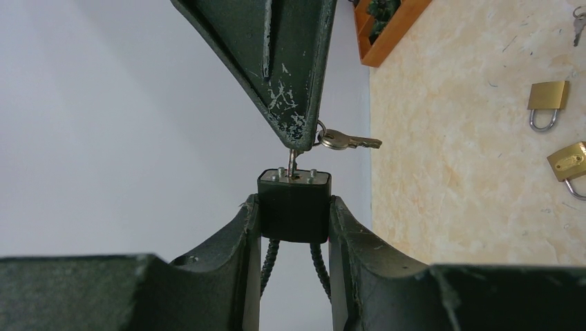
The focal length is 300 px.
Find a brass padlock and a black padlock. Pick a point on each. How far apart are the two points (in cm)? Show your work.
Brass padlock: pixel (548, 96), depth ≈ 34.0 cm
Black padlock: pixel (294, 196), depth ≈ 13.1 cm
Gap across the image ≈ 30.5 cm
Depth gap = 34.0 - 13.1 = 20.9 cm
Total distance = √(gap across the image² + depth gap²) = √(30.5² + 20.9²) = 37.0 cm
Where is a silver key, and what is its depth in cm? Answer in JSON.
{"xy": [336, 141], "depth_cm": 13.8}
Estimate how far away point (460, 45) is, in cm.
48.8
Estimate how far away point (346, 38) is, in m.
0.797
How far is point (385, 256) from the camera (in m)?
0.076
